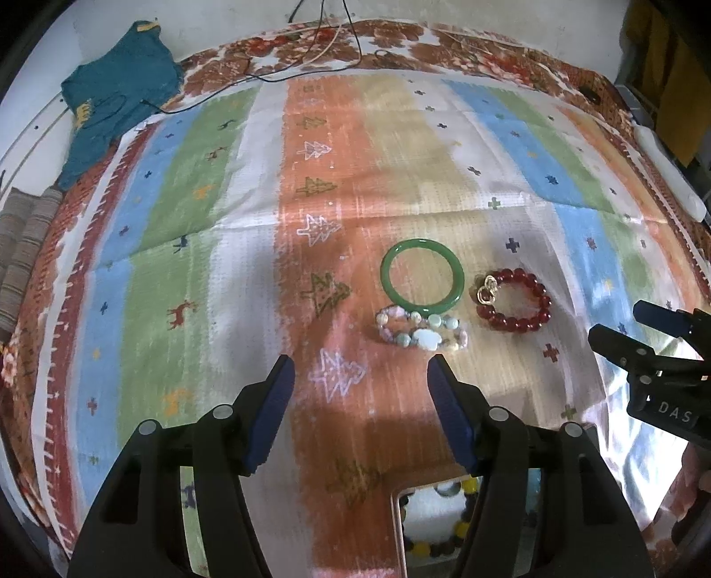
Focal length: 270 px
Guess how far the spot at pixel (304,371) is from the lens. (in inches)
It's about 8 in away.
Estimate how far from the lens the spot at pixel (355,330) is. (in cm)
The depth is 21 cm.
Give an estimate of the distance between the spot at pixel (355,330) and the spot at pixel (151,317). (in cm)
Best guess: 20 cm.
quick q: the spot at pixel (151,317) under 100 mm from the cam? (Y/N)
N.
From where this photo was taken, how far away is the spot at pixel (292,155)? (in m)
Somewhere near 0.30 m.
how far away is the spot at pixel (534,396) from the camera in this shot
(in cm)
Approximately 18 cm.
